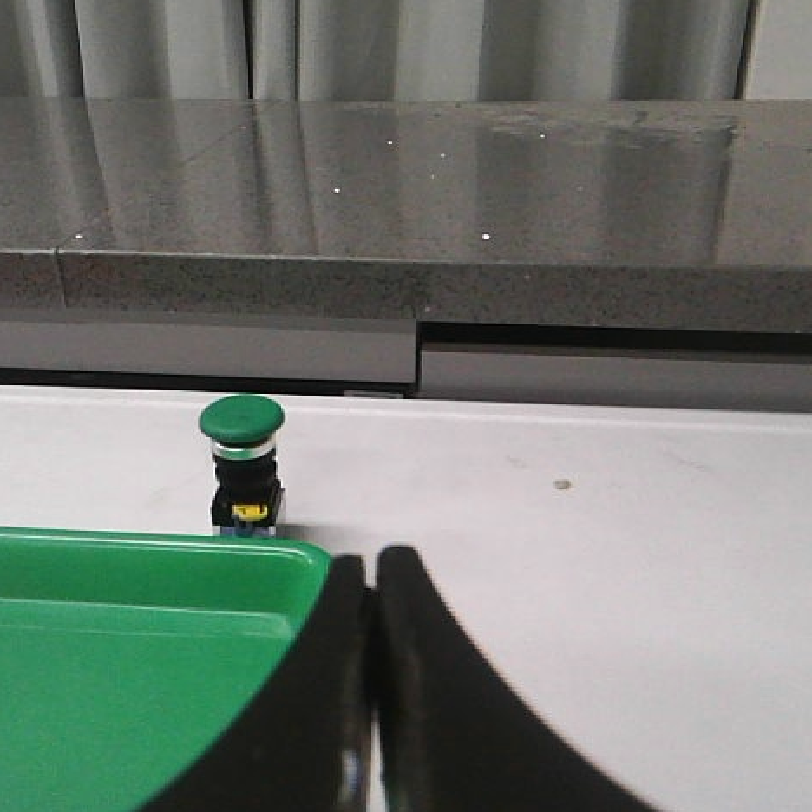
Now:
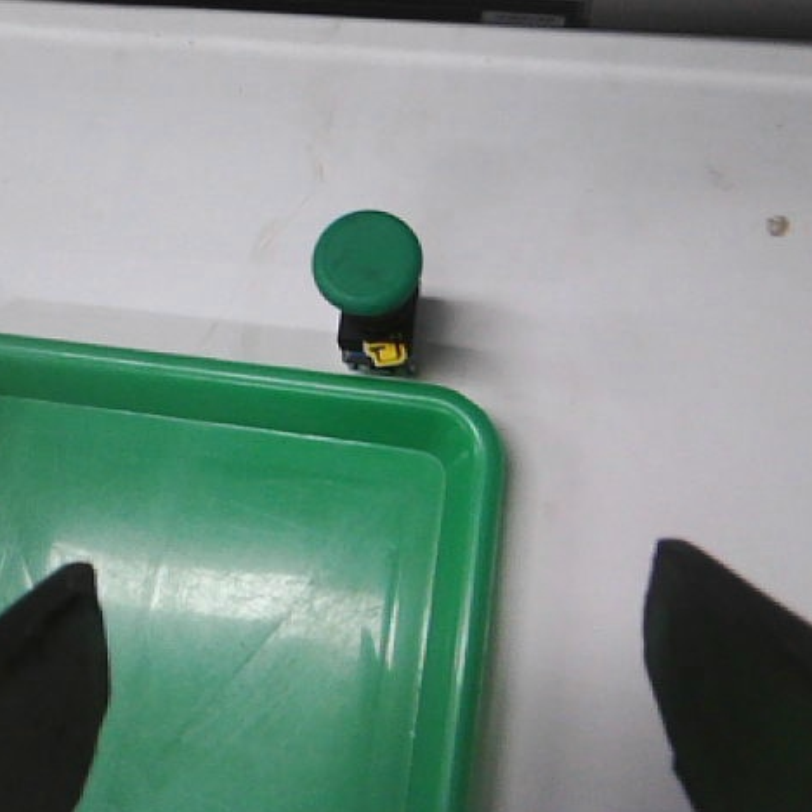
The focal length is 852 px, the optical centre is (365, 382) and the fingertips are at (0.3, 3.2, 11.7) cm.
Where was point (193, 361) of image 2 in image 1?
[65, 532]
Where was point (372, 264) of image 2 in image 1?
[244, 413]
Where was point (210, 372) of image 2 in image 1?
[79, 539]
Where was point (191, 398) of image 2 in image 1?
[65, 568]
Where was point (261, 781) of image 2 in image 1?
out of view
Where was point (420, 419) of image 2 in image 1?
[272, 572]
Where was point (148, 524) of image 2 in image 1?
out of view
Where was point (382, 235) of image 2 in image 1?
[255, 404]
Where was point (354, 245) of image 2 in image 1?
[232, 406]
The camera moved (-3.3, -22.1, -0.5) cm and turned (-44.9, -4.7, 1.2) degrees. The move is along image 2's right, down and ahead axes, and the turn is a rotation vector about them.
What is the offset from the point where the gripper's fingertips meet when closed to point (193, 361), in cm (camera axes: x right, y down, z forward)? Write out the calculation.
Match in image 1: (65, 532)
Lens distortion: small
Without the rotation = (65, 532) rotated by (44.9, 4.7, -1.2) degrees = (91, -199)
Disparity in y = -199 - 361 = -560 px
Pixels from centre = -199 - 382 = -581 px
Depth = (focal length * move down - pixels from centre * move ahead) / disparity = (852 * (-22.1) - (-581) * (-0.5)) / (-560) = (-18829.2 - 290.5) / (-560) = -19119.7 / (-560) = 34.1 cm
Right of the camera = (x - centre x) * depth / focal length = (193 - 365) * 34.1 / 852 = -6.9 cm
Down from the camera = (y - centre y) * depth / focal length = (361 - 382) * 34.1 / 852 = -0.8 cm
Offset = (right, down, depth) - fingertips = (-6.9, -0.8, 34.1) - (0.3, 3.2, 11.7) = (-7.2, -4.0, 22.4) cm
Would closing now pinch that exact spot? no
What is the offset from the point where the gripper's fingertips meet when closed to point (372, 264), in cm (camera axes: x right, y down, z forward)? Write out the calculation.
Match in image 1: (244, 413)
Lens distortion: small
Without the rotation = (244, 413) rotated by (44.9, 4.7, -1.2) degrees = (280, -400)
Disparity in y = -400 - 264 = -664 px
Pixels from centre = -400 - 382 = -782 px
Depth = (focal length * move down - pixels from centre * move ahead) / disparity = (852 * (-22.1) - (-782) * (-0.5)) / (-664) = (-18829.2 - 391) / (-664) = -19220.2 / (-664) = 28.9 cm
Right of the camera = (x - centre x) * depth / focal length = (372 - 365) * 28.9 / 852 = 0.2 cm
Down from the camera = (y - centre y) * depth / focal length = (264 - 382) * 28.9 / 852 = -4.0 cm
Offset = (right, down, depth) - fingertips = (0.2, -4.0, 28.9) - (0.3, 3.2, 11.7) = (-0.1, -7.2, 17.2) cm
Would closing now pinch that exact spot? no
